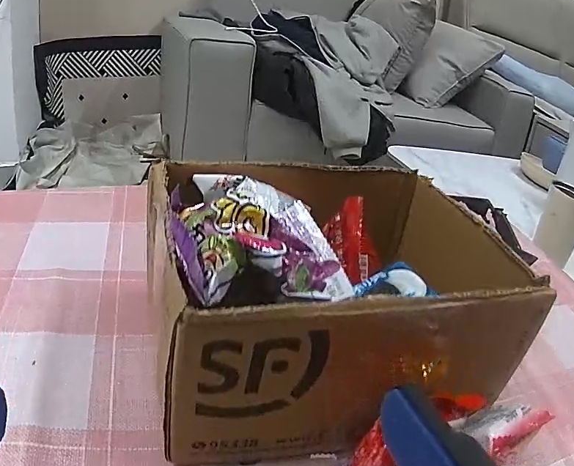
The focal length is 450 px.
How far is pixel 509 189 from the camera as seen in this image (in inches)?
46.94

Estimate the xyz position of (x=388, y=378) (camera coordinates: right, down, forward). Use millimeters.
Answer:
(59, 79, 239)

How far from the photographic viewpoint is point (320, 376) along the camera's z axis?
225mm

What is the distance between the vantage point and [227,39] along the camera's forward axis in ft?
4.609

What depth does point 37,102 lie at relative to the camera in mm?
1934

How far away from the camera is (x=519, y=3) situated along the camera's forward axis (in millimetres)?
2476

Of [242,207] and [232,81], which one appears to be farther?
[232,81]

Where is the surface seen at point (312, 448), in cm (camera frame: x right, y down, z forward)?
(2.1, 13.6, 26.4)

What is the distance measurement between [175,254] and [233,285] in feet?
0.127

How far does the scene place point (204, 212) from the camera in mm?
240

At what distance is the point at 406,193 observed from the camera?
41.3 centimetres

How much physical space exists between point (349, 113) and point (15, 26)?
52.41 inches

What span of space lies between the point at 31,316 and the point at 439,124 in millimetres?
1802

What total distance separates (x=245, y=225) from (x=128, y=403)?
159 millimetres

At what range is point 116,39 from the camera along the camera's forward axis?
202.8 centimetres

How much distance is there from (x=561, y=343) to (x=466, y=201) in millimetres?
285

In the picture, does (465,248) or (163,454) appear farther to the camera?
(465,248)

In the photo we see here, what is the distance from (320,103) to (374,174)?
3.992 ft

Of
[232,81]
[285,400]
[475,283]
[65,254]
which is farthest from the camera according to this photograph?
[232,81]

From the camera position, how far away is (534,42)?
2.644 metres

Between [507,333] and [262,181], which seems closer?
[507,333]

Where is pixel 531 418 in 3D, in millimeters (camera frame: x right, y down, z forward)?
(170, 118, 253)

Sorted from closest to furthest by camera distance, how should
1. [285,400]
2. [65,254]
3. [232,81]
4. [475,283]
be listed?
[285,400] < [475,283] < [65,254] < [232,81]
